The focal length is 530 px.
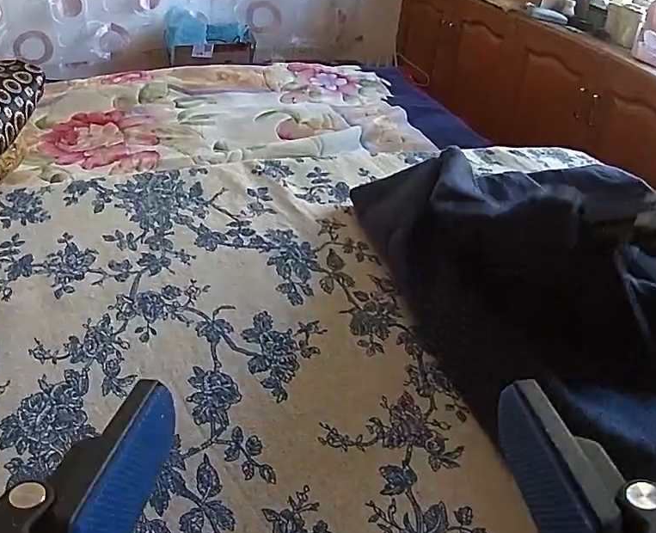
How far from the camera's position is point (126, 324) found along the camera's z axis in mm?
260

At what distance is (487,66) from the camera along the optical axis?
1821mm

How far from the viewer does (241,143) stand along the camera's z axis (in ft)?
3.376

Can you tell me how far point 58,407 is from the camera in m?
0.213

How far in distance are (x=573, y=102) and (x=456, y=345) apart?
1.542 metres

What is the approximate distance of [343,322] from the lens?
0.283 m

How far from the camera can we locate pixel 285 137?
3.530 ft

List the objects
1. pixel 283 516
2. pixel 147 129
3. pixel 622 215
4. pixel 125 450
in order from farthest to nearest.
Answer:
pixel 147 129 > pixel 622 215 > pixel 283 516 > pixel 125 450

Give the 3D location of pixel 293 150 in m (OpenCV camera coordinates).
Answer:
(-0.068, -0.229, 1.031)

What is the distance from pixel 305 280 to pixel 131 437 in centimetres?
21.8

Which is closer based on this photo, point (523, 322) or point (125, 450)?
point (125, 450)

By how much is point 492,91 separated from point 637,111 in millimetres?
632

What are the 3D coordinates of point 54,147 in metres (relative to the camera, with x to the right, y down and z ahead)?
(-0.537, -0.231, 0.928)

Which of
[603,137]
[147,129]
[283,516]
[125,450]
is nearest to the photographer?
[125,450]

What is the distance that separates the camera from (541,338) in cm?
25.8

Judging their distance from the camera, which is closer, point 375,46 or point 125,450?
point 125,450

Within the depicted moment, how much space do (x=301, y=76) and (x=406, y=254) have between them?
1.200 m

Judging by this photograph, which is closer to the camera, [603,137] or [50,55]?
[603,137]

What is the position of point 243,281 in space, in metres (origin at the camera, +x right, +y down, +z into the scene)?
(-0.048, 0.009, 0.300)

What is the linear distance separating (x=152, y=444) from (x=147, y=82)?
129.9cm

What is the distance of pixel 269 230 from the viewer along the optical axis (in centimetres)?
34.0

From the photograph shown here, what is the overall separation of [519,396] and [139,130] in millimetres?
1059

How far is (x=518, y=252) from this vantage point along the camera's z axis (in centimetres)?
25.9
